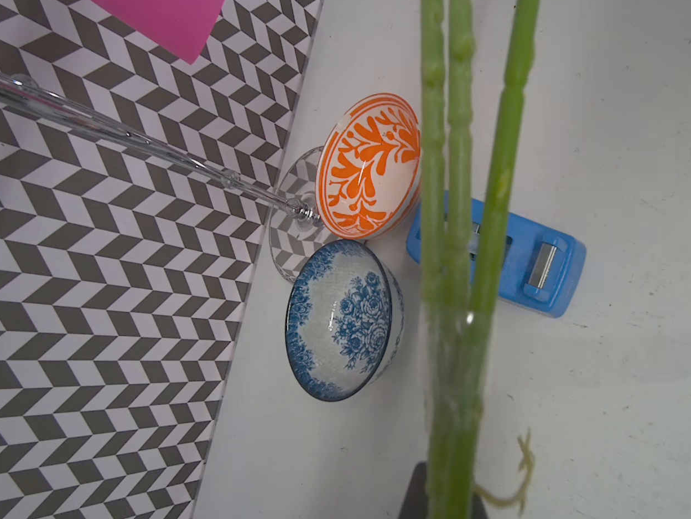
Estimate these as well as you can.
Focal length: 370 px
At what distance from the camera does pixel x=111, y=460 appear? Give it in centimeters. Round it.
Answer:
48 cm.
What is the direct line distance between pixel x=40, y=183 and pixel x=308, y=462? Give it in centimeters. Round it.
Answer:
35 cm.
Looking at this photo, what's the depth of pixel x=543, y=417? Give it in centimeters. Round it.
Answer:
22 cm.
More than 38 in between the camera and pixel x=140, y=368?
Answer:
No.
